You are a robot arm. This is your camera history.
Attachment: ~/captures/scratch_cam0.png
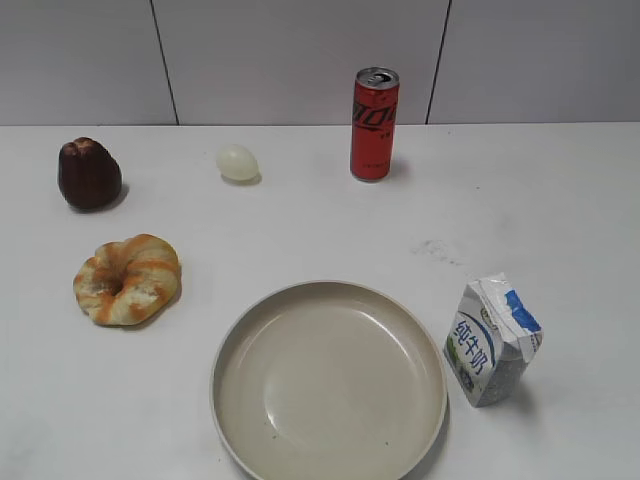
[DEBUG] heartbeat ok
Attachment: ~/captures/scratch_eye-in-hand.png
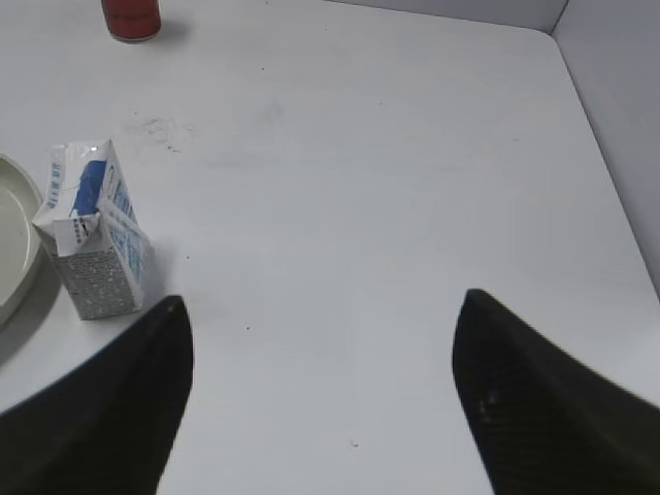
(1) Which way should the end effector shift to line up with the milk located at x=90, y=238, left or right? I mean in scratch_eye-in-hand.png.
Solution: It's left for the milk located at x=90, y=238.
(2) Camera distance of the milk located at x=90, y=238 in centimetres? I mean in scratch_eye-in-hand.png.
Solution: The camera is 29.0 cm from the milk located at x=90, y=238.
